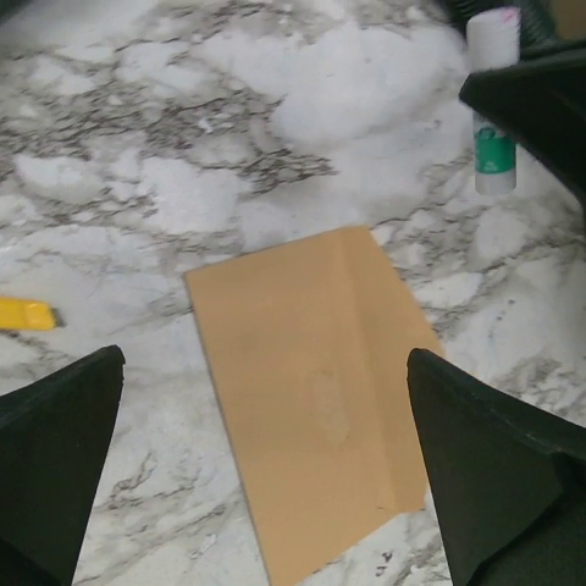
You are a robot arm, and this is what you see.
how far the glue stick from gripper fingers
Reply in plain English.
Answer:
0.172 m.
